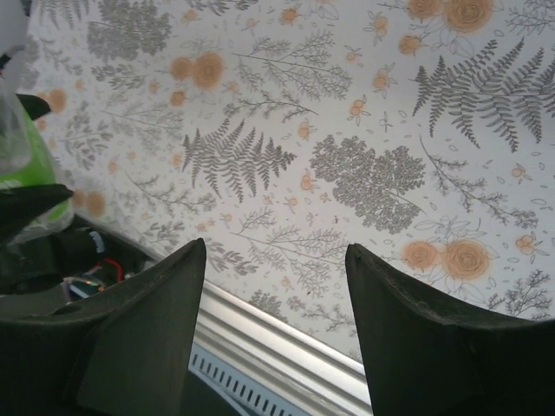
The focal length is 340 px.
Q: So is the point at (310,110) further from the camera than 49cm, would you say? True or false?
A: false
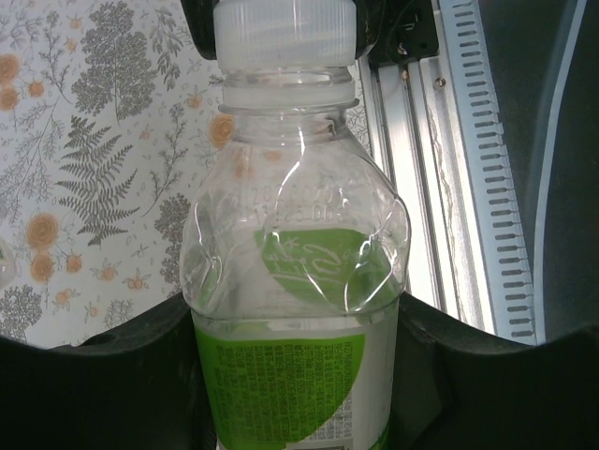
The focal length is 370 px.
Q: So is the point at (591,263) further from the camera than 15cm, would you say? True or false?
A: true
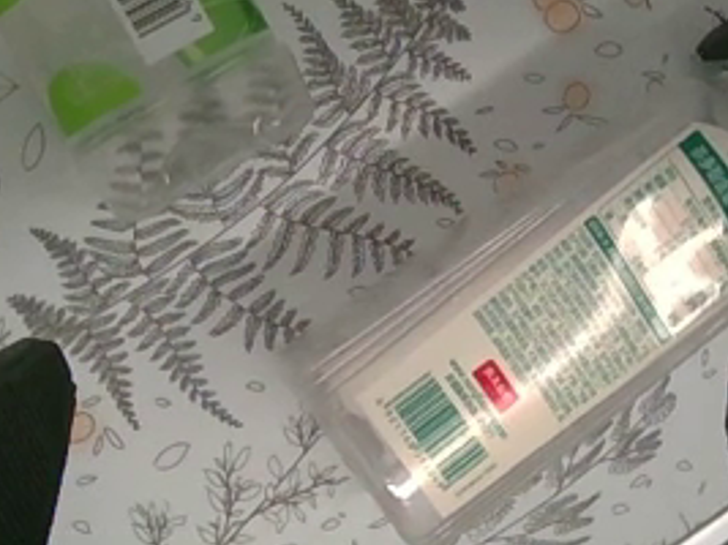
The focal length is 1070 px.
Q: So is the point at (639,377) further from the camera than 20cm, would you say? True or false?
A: true
